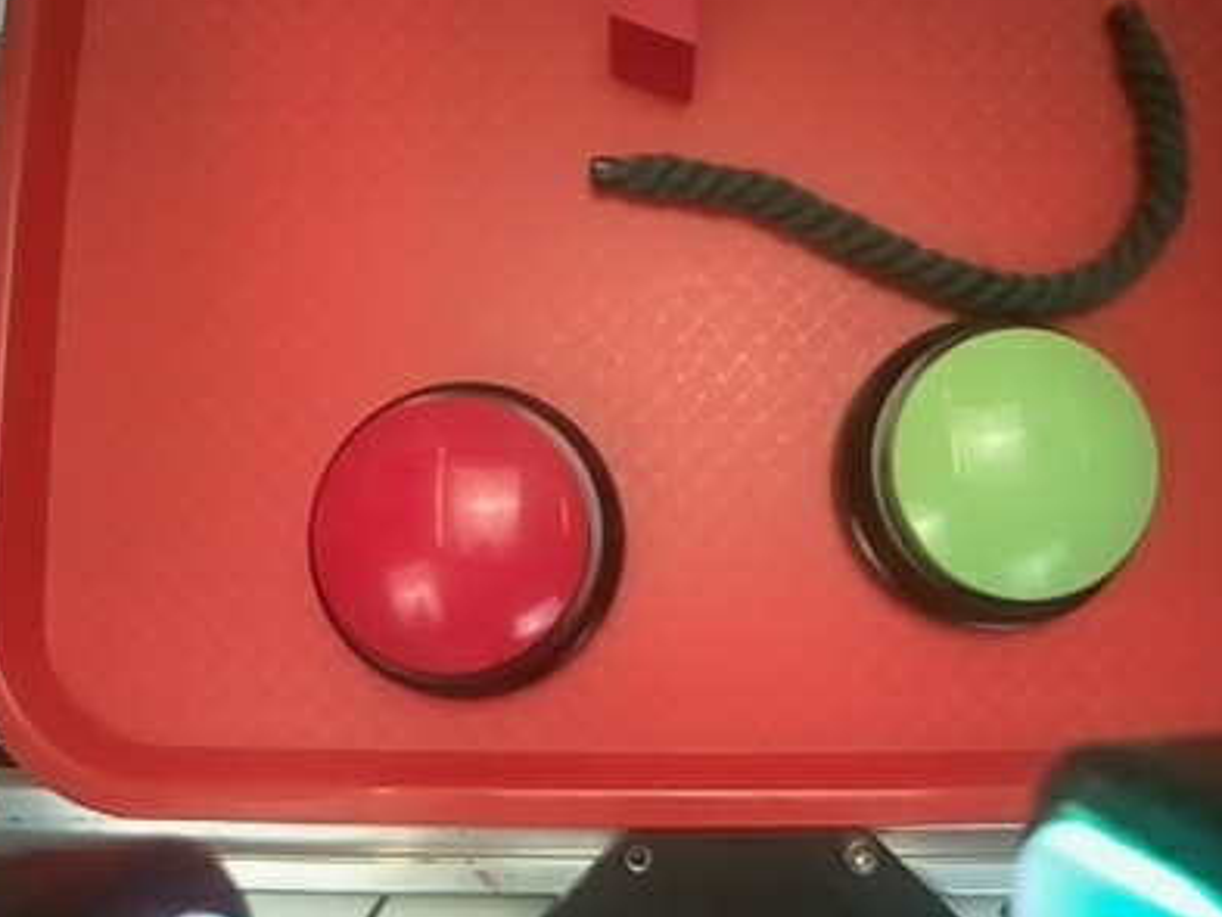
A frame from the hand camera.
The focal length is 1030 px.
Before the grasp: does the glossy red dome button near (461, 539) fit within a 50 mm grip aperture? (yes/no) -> no
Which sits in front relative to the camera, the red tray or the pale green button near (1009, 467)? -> pale green button
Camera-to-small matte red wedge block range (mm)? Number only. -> 281
